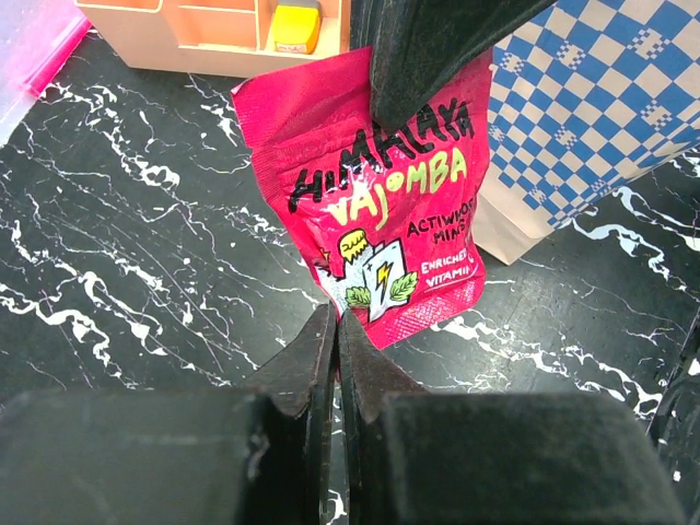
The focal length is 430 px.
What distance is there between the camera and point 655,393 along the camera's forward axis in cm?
37.5

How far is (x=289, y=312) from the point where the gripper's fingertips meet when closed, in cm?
26.5

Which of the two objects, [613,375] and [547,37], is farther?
[613,375]

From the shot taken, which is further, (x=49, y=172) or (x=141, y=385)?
(x=49, y=172)

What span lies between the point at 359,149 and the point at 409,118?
1.7cm

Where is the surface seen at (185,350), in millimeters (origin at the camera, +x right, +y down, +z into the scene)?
(-149, 81, 408)

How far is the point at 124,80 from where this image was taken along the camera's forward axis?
18.58 inches

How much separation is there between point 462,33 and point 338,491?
0.373m

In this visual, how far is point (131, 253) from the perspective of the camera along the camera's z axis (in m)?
0.431

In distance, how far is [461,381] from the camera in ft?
1.270

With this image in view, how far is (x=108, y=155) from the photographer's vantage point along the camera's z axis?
454 mm

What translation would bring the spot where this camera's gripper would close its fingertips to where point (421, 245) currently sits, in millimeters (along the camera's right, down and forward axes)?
(30, -26, 1)

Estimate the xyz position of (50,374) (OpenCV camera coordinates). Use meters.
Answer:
(-0.282, 0.106, 0.411)

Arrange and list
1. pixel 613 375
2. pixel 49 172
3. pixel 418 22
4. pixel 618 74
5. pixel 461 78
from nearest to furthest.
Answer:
pixel 418 22 → pixel 461 78 → pixel 618 74 → pixel 613 375 → pixel 49 172

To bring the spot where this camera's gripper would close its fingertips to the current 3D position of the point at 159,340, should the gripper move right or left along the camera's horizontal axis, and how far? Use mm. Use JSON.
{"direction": "left", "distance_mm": 174}

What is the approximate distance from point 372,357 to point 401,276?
0.194 ft

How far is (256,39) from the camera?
1.419 feet

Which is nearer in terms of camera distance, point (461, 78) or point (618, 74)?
point (461, 78)

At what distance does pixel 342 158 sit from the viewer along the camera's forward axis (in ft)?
0.409

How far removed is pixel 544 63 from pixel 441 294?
0.448 feet

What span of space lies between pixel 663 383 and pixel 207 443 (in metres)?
0.463

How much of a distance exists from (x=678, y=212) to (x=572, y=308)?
0.467 ft

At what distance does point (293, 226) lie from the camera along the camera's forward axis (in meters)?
0.125

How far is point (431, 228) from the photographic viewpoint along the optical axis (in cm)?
14.8

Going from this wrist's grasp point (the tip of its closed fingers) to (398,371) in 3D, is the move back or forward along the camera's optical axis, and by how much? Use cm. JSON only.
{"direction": "back", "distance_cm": 5.9}

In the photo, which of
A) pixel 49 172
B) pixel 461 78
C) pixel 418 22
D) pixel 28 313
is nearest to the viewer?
pixel 418 22

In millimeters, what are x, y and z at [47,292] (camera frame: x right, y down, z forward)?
(-297, 27, 428)
